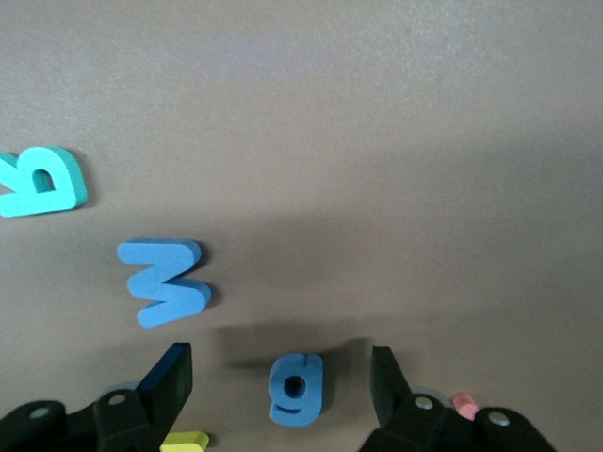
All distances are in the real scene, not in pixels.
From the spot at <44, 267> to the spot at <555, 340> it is nine inches.
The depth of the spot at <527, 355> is six inches.
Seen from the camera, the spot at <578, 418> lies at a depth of seven inches.
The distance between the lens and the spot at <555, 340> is six inches.
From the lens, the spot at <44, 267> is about six inches away.
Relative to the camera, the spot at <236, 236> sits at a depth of six inches.
